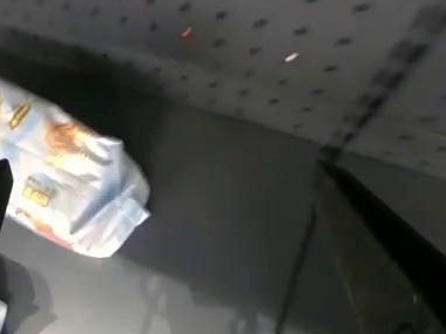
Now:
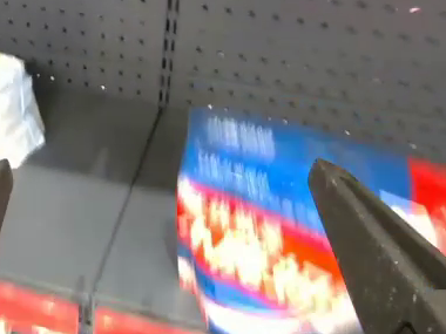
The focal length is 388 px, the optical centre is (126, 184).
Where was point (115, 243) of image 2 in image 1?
out of view
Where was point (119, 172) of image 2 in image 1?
[258, 297]
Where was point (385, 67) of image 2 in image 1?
out of view
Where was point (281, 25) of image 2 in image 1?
out of view
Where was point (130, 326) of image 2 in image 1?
out of view
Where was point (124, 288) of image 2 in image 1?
out of view
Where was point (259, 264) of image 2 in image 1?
out of view
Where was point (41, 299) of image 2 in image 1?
out of view
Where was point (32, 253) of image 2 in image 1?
out of view
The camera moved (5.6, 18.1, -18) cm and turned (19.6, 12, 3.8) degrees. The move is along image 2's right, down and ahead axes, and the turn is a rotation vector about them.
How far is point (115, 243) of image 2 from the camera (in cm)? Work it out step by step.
Match in image 1: out of view, so can't triangulate
Depth by eye ≈ 36.7 cm
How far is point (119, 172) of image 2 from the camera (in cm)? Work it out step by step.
Match in image 1: (258, 297)
Lens distortion: small
Corrected for the turn = (258, 297) rotated by (-19.6, -12, -3.8) degrees = (199, 444)
Shift in y = 444 - 172 = 272 px
Pixels from centre = 444 - 184 = 260 px
Depth = (focal length · move down - pixels from centre · move ahead) / shift = (388 · 18.1 - 260 · (-18)) / 272 = (7022.8 - (-4680)) / 272 = 11702.8 / 272 = 43.0 cm
